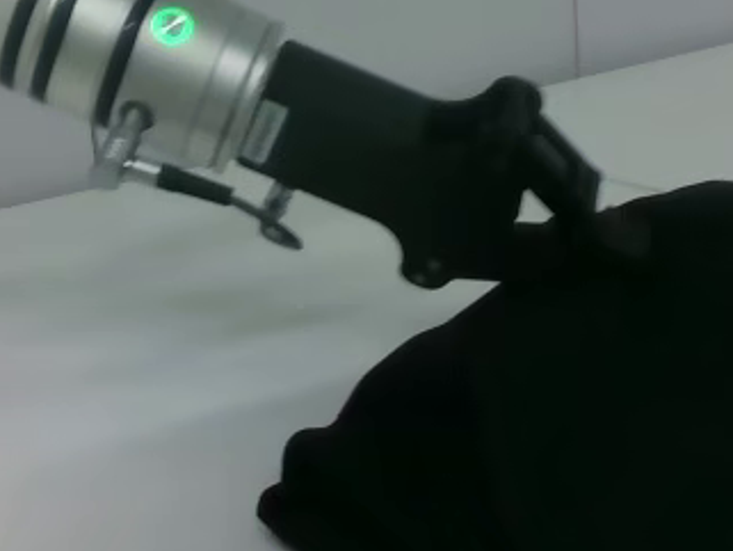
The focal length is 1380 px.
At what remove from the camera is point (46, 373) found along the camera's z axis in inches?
22.89

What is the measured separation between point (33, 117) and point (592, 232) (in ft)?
1.541

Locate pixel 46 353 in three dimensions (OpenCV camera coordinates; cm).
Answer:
(-14.0, 3.4, 60.5)

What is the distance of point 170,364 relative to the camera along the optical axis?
57.9 centimetres

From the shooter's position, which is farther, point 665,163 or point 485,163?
point 665,163

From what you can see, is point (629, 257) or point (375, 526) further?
point (629, 257)

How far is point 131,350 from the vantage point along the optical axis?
1.957ft

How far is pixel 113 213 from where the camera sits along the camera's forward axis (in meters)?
0.811

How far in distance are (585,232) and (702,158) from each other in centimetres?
33.7

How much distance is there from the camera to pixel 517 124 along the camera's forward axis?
461 millimetres

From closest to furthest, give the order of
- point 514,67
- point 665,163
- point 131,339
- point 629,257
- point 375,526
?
point 375,526, point 629,257, point 131,339, point 665,163, point 514,67

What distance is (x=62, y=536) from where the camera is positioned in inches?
17.80

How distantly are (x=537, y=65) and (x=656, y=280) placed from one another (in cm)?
57.6

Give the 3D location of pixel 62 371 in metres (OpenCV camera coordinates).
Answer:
(-0.128, 0.040, 0.583)

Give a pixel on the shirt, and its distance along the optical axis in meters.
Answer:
(697, 424), 0.444 meters

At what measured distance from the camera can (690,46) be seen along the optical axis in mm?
1129

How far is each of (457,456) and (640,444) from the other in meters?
0.056

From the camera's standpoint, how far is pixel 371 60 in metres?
0.973
